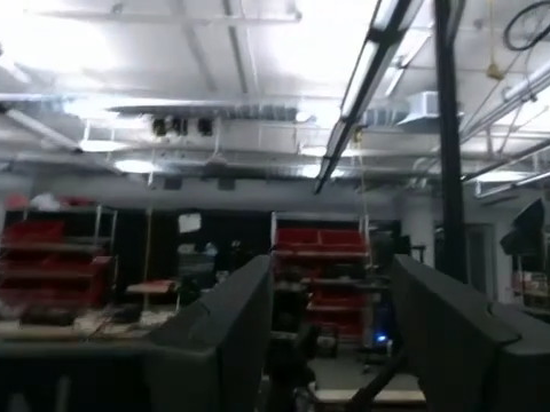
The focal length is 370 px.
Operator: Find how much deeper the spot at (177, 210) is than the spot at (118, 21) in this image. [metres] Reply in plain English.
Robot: The spot at (177, 210) is farther from the camera than the spot at (118, 21) by 1.58 m.
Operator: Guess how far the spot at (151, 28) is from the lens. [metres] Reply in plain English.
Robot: The distance between the lens and the spot at (151, 28) is 3.08 m.
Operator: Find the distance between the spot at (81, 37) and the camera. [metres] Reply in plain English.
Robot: By my estimate, the spot at (81, 37) is 3.20 m from the camera.
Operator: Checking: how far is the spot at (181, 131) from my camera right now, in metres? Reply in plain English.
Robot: The picture puts the spot at (181, 131) at a depth of 4.34 m.
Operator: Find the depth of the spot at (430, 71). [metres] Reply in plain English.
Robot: The scene depth at the spot at (430, 71) is 3.22 m.
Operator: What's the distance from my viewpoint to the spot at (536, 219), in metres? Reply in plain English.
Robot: Relative to the camera, the spot at (536, 219) sits at a depth of 3.72 m.
